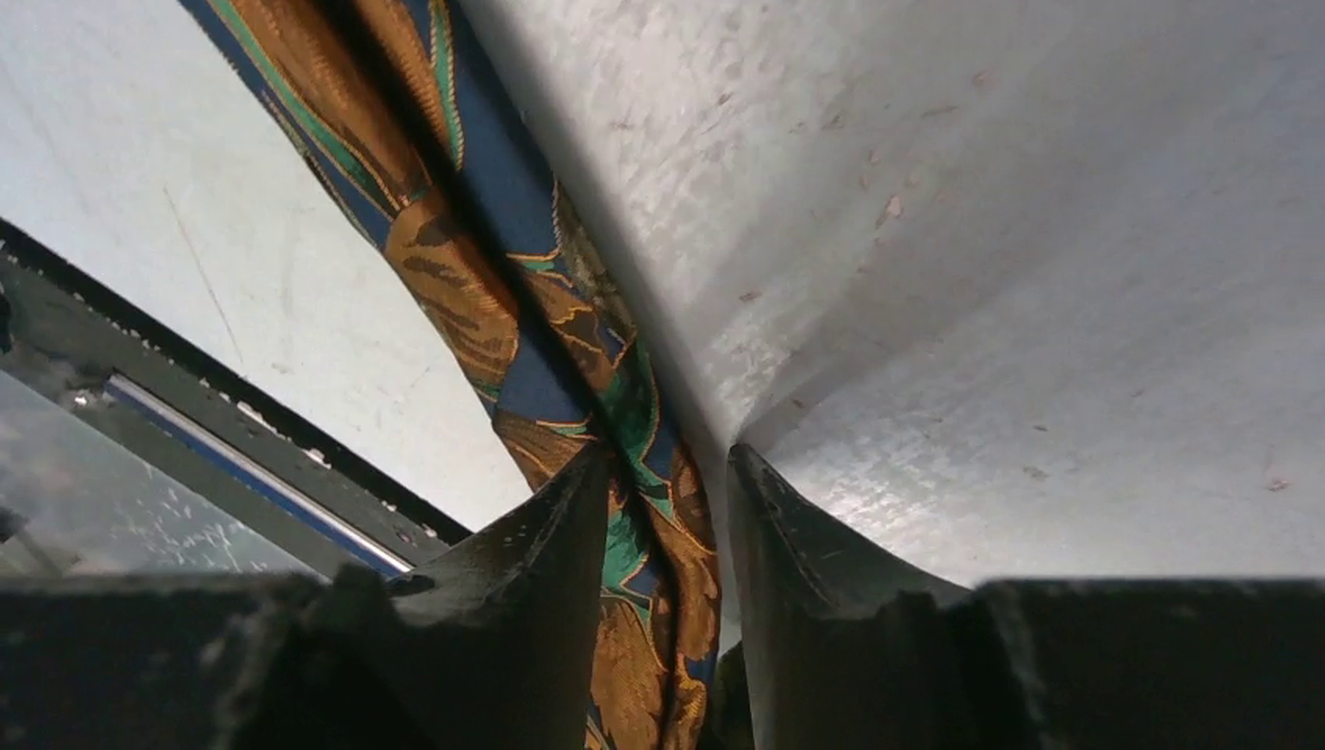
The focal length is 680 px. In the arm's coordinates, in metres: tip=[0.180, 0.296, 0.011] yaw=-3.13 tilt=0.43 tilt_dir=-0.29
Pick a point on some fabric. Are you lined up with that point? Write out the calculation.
Fabric: pixel (366, 71)
Spot straight below the gripper: (664, 456)
Error right in the picture: about -0.048 m
Error up in the picture: about 0.079 m
Picture right, in the arm's axes = (cos(yaw), sin(yaw)) = (cos(-3.13), sin(-3.13)) = (-1.000, -0.012)
Picture up, in the arm's axes = (-sin(yaw), cos(yaw)) = (0.012, -1.000)
Move = error right * picture right + error up * picture up = -0.048 * (-1.000, -0.012) + 0.079 * (0.012, -1.000) = (0.049, -0.078) m
Goal = tip + move = (0.180, 0.296) + (0.049, -0.078) = (0.229, 0.218) m
Length of the move = sqrt(0.049^2 + (-0.078)^2) = 0.092 m
Lined up (within 0.02 m)? 0.092 >= 0.02, so no
